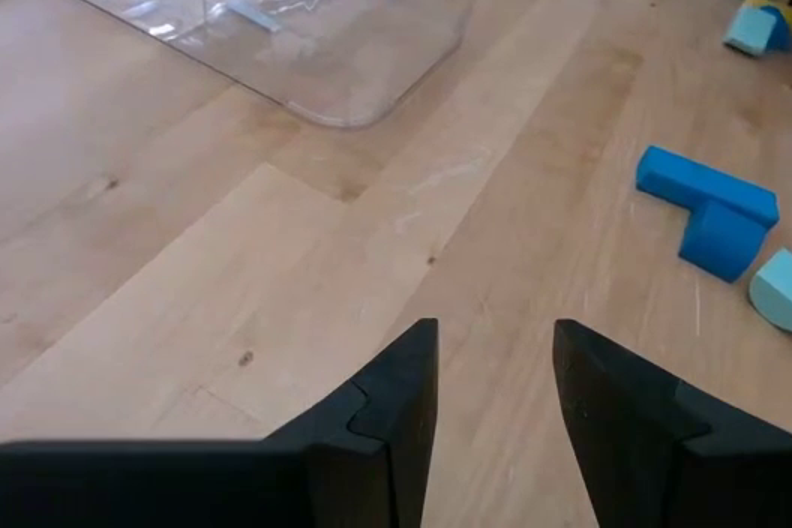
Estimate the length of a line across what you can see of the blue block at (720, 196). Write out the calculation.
Actual size ≈ 7.7 cm
Edge pixels: (640, 165), (778, 219)
Size in the image = √((778 - 640)² + (219 - 165)²) = 148 px
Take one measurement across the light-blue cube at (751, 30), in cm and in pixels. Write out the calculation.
Actual size ≈ 3.2 cm
Edge pixels: (732, 21), (769, 39)
Size in the image = √((769 - 732)² + (39 - 21)²) = 41 px
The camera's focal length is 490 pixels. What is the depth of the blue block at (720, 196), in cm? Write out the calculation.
Distance = focal length × actual size / size in the image = 490 × 7.7 / 148 = 25.5 cm
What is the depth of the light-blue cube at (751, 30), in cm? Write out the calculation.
Distance = focal length × actual size / size in the image = 490 × 3.2 / 41 = 38.2 cm
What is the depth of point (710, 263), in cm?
24.0
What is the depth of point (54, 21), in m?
0.252
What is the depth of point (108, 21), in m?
0.261
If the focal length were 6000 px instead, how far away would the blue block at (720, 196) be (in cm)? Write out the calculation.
Distance = focal length × actual size / size in the image = 6000 × 7.7 / 148 = 312.2 cm
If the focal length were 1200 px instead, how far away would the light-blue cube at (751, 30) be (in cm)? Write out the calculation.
Distance = focal length × actual size / size in the image = 1200 × 3.2 / 41 = 93.7 cm
